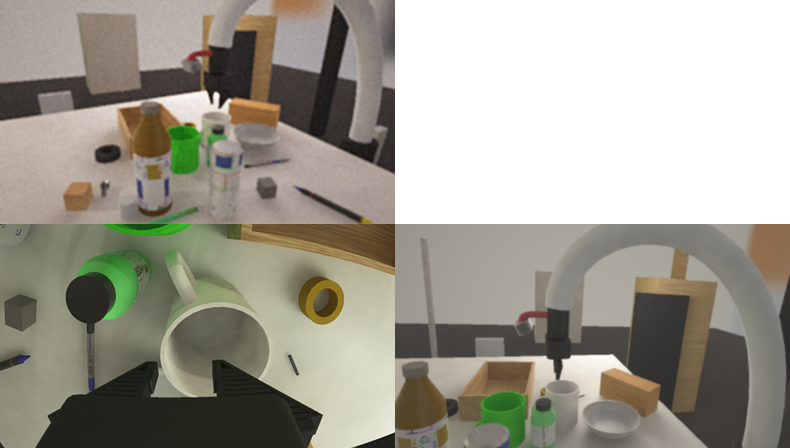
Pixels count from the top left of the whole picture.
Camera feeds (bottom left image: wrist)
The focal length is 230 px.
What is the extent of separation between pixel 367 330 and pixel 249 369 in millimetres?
200

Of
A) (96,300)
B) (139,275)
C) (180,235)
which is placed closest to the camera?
(96,300)

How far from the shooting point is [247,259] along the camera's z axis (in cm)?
20.9

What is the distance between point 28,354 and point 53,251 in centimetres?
14.5

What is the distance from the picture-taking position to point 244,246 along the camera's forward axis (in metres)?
0.203

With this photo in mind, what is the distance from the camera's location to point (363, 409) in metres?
0.309

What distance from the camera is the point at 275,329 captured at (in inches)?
9.49

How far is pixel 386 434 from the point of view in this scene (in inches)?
14.08

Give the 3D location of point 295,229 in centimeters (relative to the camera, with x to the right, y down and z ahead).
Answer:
(9.6, -10.6, 19.2)

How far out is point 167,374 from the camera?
0.516 ft

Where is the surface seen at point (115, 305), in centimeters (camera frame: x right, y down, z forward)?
(-5.4, -2.0, 14.0)

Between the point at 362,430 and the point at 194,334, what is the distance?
391 mm

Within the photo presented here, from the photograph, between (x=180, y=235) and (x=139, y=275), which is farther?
(x=180, y=235)

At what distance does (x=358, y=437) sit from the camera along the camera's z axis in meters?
0.346

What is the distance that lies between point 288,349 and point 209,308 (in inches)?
4.23

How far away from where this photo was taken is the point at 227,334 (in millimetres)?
237

